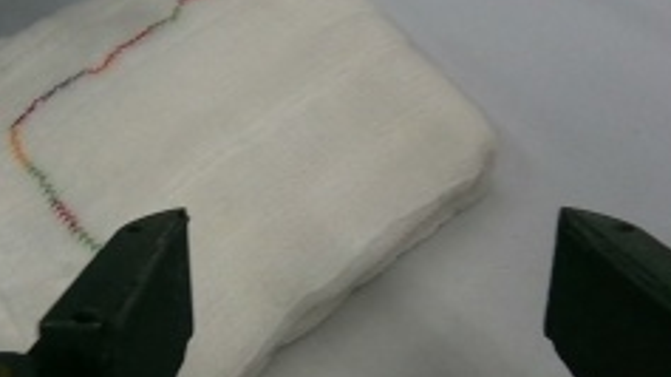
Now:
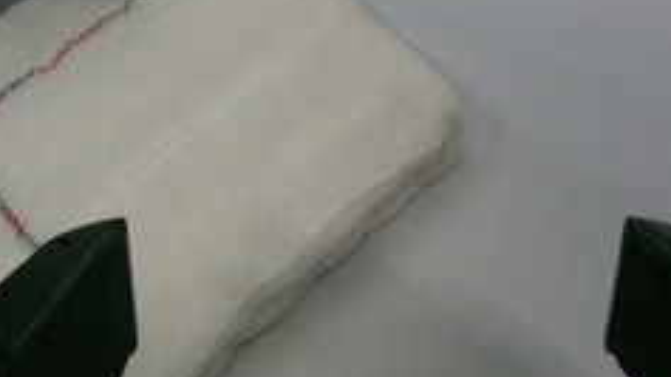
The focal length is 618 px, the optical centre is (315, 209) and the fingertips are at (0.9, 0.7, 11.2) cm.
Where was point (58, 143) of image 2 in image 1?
[111, 142]
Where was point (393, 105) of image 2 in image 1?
[434, 135]
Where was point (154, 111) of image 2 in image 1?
[206, 121]
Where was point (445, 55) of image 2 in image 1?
[478, 91]
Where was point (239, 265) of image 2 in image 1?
[288, 273]
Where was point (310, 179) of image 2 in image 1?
[355, 198]
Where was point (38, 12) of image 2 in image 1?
[85, 15]
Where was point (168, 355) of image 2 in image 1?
[219, 354]
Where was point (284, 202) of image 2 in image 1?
[331, 218]
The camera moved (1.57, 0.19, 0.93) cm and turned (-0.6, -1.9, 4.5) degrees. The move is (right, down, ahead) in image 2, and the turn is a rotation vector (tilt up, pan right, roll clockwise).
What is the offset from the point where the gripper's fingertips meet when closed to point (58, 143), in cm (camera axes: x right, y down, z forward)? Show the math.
Same point in image 1: (111, 142)
Lens distortion: small
With the camera's turn undone = (111, 142) rotated by (0.6, 1.9, -4.5) degrees = (128, 151)
Parallax in x = 128 - 58 = 70 px
Pixels from centre = 128 - 315 = -187 px
Depth = (focal length · move right - pixels from centre · move ahead) / parallax = (618 · 1.57 - (-187) · 0.93) / 70 = (970.26 - (-173.91)) / 70 = 1144.17 / 70 = 16.3 cm
Right of the camera = (x - centre x) · depth / focal length = (58 - 315) · 16.3 / 618 = -6.8 cm
Down from the camera = (y - centre y) · depth / focal length = (143 - 209) · 16.3 / 618 = -1.7 cm
Offset = (right, down, depth) - fingertips = (-6.8, -1.7, 16.3) - (0.9, 0.7, 11.2) = (-7.7, -2.4, 5.1) cm
If I closed now, would that point be between the fingertips? no
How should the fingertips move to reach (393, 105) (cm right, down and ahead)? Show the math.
Same point in image 1: (434, 135)
Lens distortion: small
With the camera's turn undone = (434, 135) rotated by (0.6, 1.9, -4.5) degrees = (449, 118)
Parallax in x = 449 - 393 = 56 px
Pixels from centre = 449 - 315 = 134 px
Depth = (focal length · move right - pixels from centre · move ahead) / parallax = (618 · 1.57 - 134 · 0.93) / 56 = (970.26 - 124.62) / 56 = 845.64 / 56 = 15.1 cm
Right of the camera = (x - centre x) · depth / focal length = (393 - 315) · 15.1 / 618 = 1.9 cm
Down from the camera = (y - centre y) · depth / focal length = (105 - 209) · 15.1 / 618 = -2.5 cm
Offset = (right, down, depth) - fingertips = (1.9, -2.5, 15.1) - (0.9, 0.7, 11.2) = (1.0, -3.2, 3.9) cm
If I closed now, would that point be between the fingertips? no
